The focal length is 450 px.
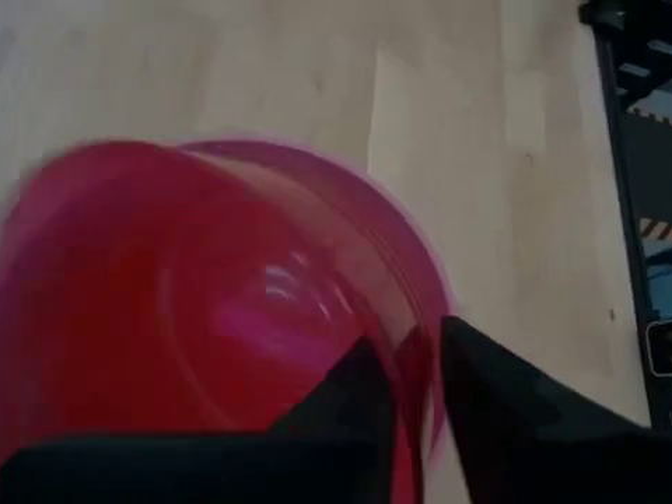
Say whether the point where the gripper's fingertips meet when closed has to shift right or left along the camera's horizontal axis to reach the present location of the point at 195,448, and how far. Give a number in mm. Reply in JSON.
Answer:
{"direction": "left", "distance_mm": 32}

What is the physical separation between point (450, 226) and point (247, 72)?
204mm

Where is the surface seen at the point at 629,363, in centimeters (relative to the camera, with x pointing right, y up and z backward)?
(24.3, -9.2, -35.0)

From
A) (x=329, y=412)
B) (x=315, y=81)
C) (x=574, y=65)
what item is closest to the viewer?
(x=329, y=412)

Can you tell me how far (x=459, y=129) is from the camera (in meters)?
0.396

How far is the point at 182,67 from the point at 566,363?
0.375 metres

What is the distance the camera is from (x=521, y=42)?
454 millimetres

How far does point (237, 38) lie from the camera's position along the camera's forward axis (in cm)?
38.1

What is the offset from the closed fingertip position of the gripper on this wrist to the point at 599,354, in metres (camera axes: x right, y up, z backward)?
(0.193, -0.064, -0.239)

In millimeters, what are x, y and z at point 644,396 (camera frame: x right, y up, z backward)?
(251, -118, -342)

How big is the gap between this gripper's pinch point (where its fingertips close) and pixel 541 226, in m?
0.315

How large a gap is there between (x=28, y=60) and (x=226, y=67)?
5.16 inches

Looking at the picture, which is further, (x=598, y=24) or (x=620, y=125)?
(x=598, y=24)

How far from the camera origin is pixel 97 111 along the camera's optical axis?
333 mm

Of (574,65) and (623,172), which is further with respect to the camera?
(574,65)

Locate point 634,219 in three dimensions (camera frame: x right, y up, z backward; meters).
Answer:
(0.284, 0.031, -0.403)

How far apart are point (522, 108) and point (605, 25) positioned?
0.617 feet

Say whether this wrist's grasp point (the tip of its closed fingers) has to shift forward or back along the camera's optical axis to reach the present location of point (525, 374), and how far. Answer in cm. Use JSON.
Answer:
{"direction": "back", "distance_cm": 3.7}

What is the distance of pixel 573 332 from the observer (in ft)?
1.144

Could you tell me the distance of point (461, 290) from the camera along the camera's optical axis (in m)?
0.341

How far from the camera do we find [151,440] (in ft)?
0.118

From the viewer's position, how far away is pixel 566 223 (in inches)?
15.16

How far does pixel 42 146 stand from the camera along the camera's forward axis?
1.039 feet

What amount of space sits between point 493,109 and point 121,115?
311 mm

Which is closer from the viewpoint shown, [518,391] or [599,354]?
[518,391]

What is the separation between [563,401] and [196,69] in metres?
0.369

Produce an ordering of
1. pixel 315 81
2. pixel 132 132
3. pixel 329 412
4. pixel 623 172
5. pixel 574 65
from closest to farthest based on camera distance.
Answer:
pixel 329 412 → pixel 132 132 → pixel 315 81 → pixel 623 172 → pixel 574 65
